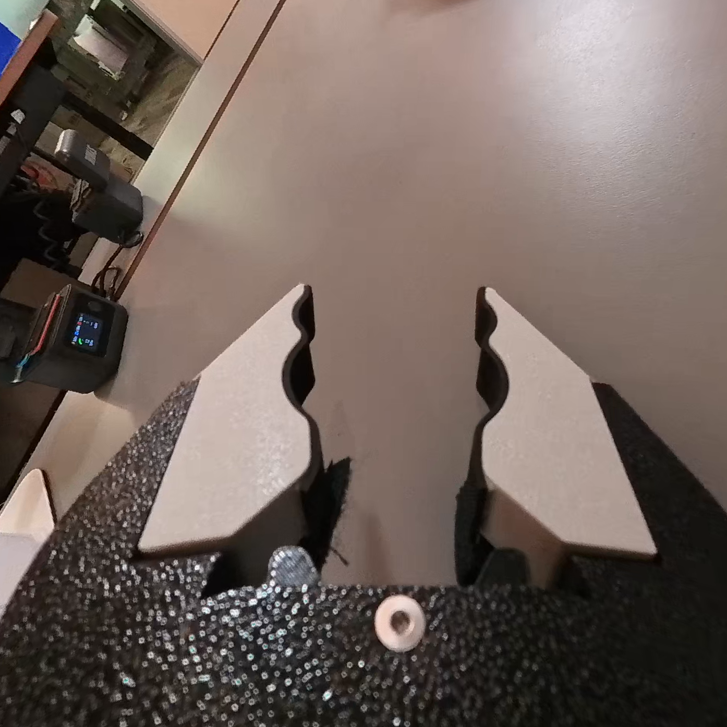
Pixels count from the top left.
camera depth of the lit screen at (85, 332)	0.354 m.
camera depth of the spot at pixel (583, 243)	0.142 m.
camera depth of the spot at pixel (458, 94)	0.211 m.
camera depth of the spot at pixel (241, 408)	0.088 m.
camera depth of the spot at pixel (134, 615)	0.059 m.
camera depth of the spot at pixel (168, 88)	3.942 m.
